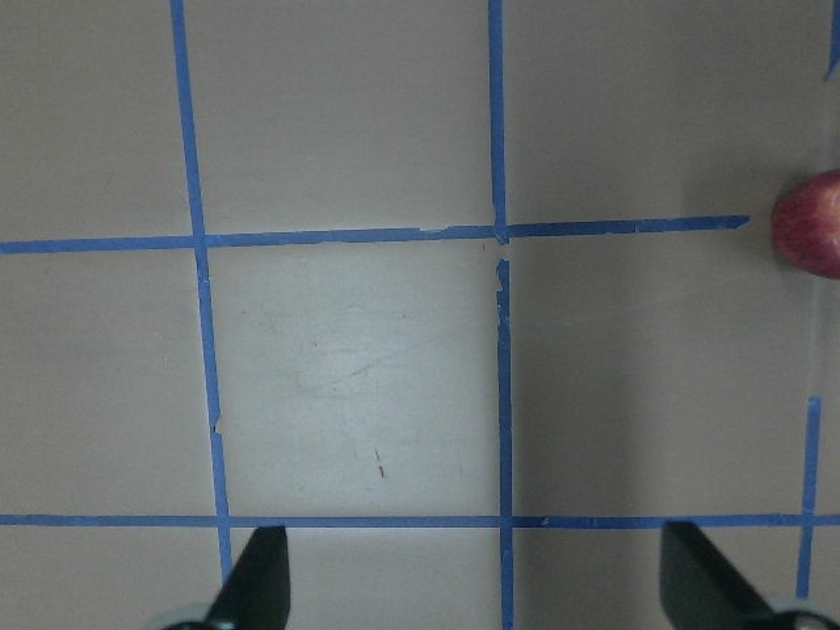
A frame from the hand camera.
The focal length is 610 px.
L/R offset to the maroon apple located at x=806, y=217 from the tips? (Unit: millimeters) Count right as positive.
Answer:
250
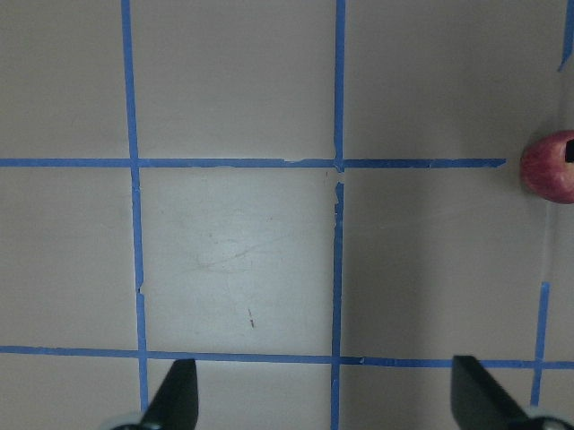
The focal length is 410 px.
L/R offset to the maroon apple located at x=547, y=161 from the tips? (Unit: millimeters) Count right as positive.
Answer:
249
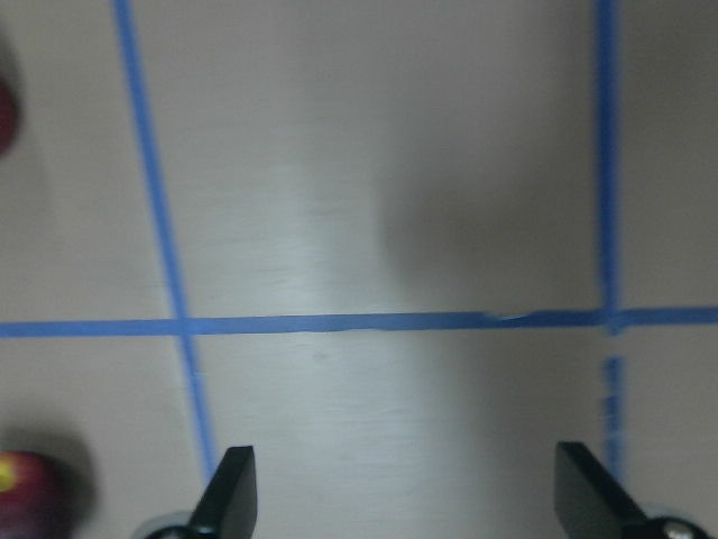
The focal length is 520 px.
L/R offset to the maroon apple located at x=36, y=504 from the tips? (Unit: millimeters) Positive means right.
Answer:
-218
